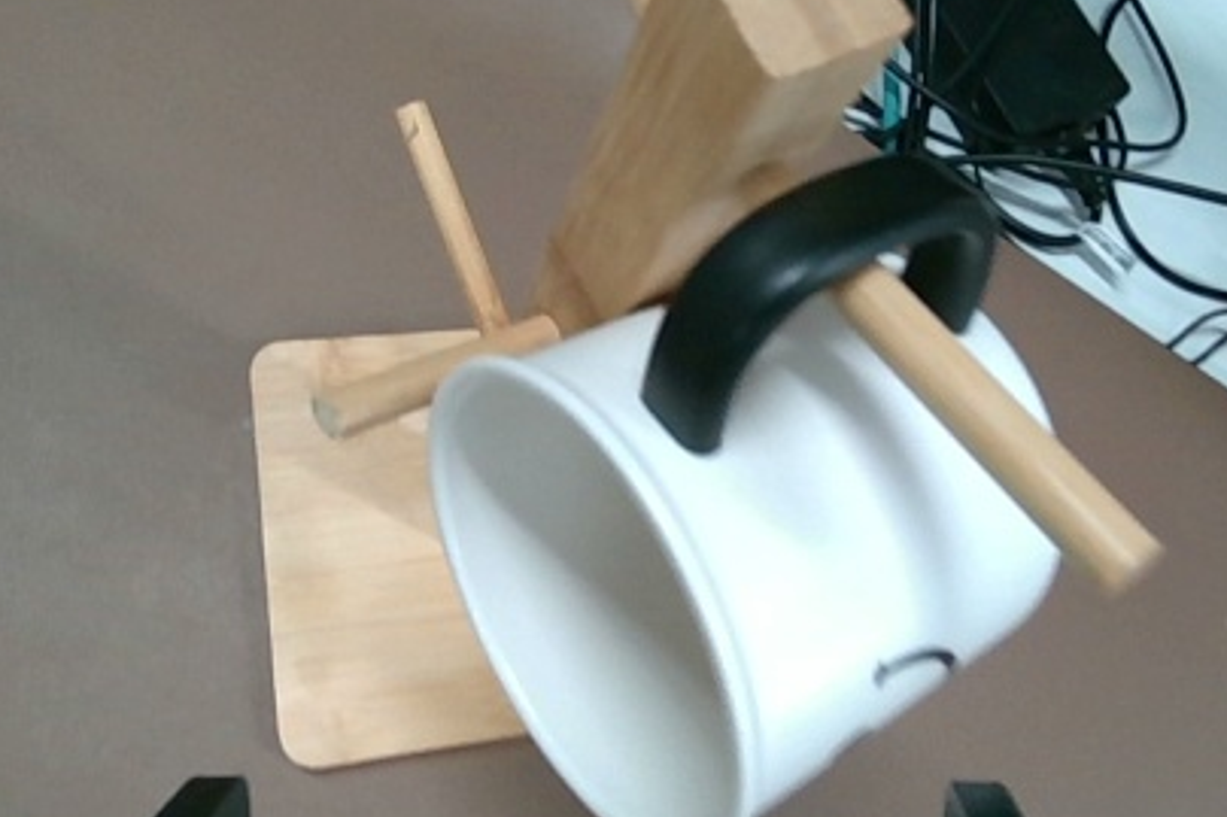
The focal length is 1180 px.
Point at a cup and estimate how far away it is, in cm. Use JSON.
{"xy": [727, 548], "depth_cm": 17.4}
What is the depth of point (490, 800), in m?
0.43
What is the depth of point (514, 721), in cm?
43.9
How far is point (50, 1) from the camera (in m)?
0.49
